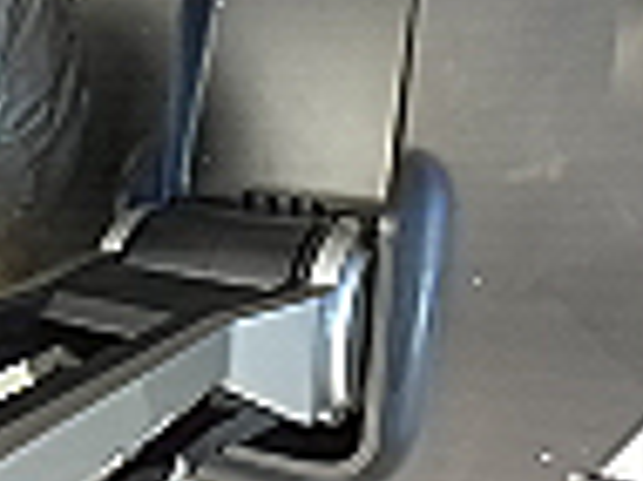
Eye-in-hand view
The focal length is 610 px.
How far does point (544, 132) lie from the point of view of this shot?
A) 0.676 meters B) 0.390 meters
B) 0.390 meters
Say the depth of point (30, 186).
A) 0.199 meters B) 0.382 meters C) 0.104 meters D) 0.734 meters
B) 0.382 meters
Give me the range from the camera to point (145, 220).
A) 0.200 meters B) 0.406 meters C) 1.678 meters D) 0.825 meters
B) 0.406 meters
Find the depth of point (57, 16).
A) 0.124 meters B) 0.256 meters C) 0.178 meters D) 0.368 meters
D) 0.368 meters
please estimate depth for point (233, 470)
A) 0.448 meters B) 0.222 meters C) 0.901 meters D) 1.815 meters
A) 0.448 meters
